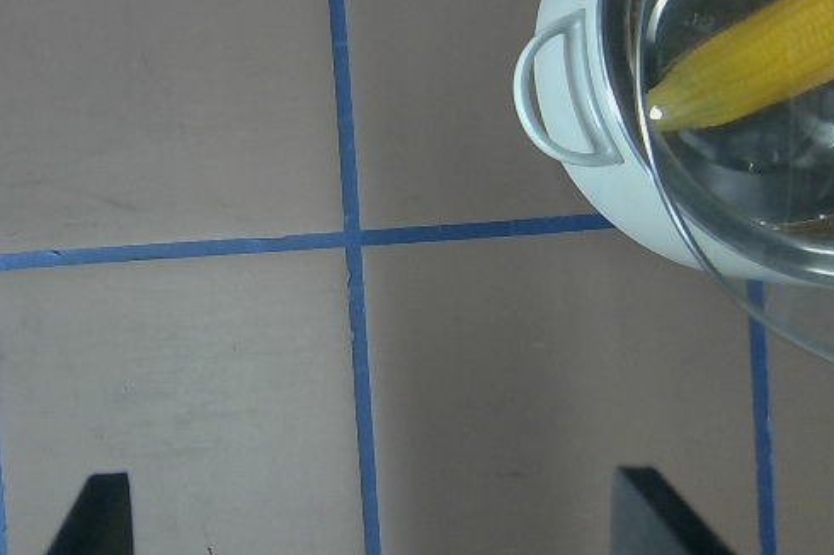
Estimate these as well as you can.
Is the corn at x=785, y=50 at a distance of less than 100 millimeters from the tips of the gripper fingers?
no
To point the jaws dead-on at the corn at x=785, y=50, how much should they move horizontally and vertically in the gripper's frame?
222 millimeters to the right, 109 millimeters up
